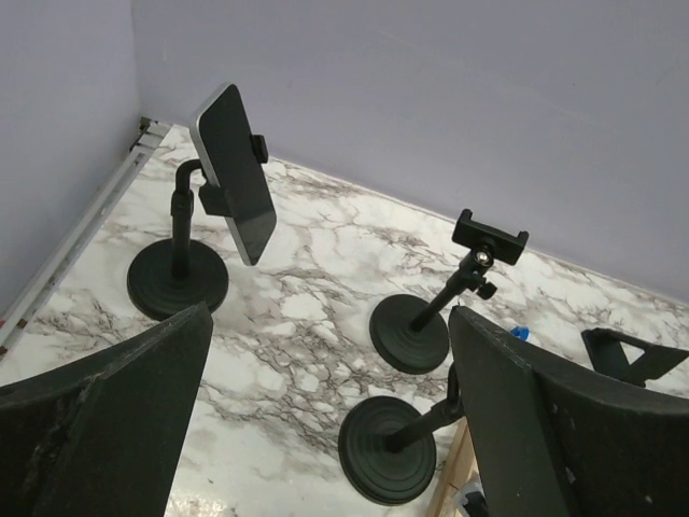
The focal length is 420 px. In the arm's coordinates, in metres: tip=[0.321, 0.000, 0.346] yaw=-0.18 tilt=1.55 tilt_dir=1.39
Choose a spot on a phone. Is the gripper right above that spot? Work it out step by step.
Phone: pixel (221, 131)
Where the gripper would land: (227, 491)
Offset right in the picture ≈ -0.066 m
Offset up in the picture ≈ 0.195 m
Picture right, in the arm's axes = (cos(yaw), sin(yaw)) = (cos(-0.18), sin(-0.18)) = (0.984, -0.179)
Picture up, in the arm's axes = (-sin(yaw), cos(yaw)) = (0.179, 0.984)
Move = offset right * picture right + offset up * picture up = -0.066 * (0.984, -0.179) + 0.195 * (0.179, 0.984) = (-0.030, 0.204) m
New position = tip + move = (0.321, 0.000) + (-0.030, 0.204) = (0.291, 0.204) m
Distance to move = sqrt((-0.030)^2 + 0.204^2) = 0.206 m
Lined up (within 0.02 m)? 0.206 >= 0.02, so no
